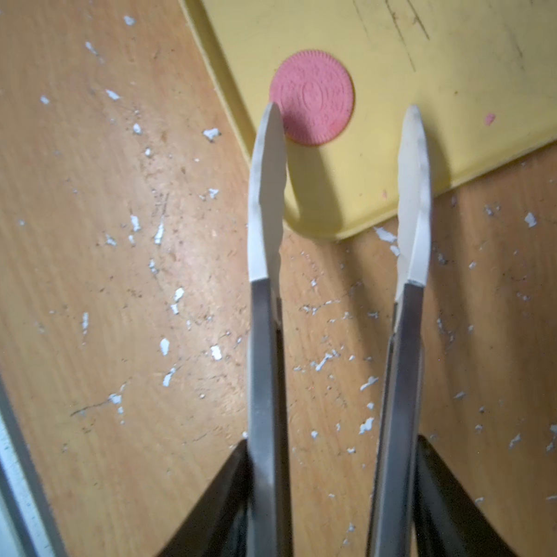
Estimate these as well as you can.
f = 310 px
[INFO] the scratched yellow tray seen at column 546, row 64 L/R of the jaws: Right.
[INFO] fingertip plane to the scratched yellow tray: 13.0 centimetres.
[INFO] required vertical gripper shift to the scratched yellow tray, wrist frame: 10.7 centimetres up.
